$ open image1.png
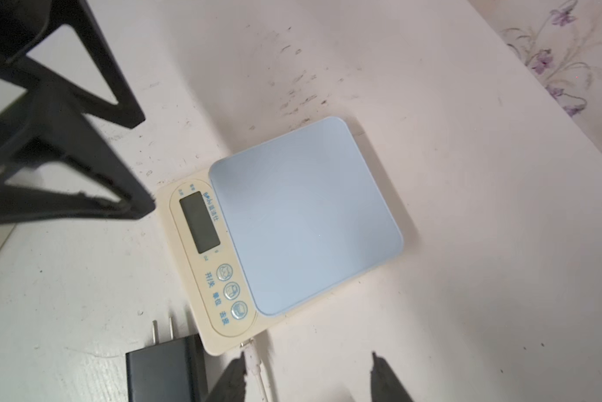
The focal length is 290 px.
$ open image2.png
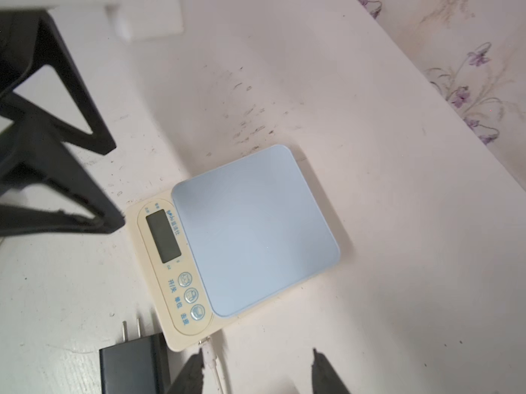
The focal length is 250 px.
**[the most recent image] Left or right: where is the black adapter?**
left

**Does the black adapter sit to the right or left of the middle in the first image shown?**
left

